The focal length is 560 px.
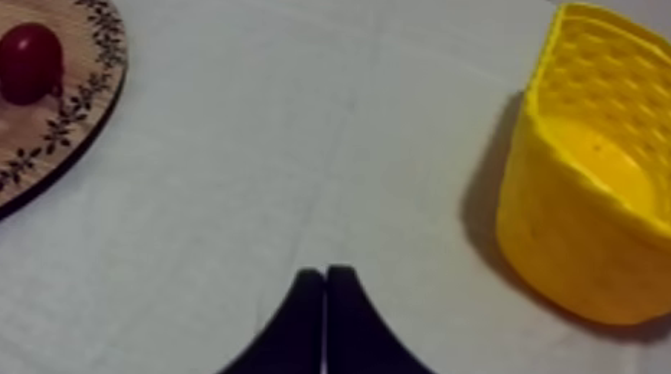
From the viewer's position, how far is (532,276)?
315mm

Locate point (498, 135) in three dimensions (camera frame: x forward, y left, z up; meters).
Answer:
(0.413, -0.124, 0.038)

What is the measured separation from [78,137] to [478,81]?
314 millimetres

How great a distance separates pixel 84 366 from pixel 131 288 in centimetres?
4.9

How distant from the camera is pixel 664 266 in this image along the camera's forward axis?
249mm

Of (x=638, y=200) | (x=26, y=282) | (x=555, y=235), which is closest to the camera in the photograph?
(x=26, y=282)

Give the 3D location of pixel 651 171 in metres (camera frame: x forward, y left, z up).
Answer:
(0.409, -0.260, 0.010)

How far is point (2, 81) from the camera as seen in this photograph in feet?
1.010

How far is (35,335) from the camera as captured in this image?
23.7 cm

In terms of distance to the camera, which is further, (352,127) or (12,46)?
(352,127)

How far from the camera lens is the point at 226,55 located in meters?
0.399

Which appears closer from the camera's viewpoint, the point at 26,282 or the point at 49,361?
the point at 49,361

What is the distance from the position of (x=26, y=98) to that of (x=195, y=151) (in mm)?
118

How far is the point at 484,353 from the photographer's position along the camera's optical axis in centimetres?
29.2

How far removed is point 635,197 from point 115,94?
1.289 feet

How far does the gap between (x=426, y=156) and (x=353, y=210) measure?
0.077 m

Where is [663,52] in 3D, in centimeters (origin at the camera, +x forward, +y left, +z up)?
(37.2, -25.5, 10.2)

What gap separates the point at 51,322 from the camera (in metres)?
0.244

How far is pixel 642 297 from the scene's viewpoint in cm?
27.5

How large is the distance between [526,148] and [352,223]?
0.110 m

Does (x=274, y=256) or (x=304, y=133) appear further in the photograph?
(x=304, y=133)

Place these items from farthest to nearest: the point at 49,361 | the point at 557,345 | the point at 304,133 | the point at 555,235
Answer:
1. the point at 304,133
2. the point at 557,345
3. the point at 555,235
4. the point at 49,361

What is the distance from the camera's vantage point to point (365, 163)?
1.185ft
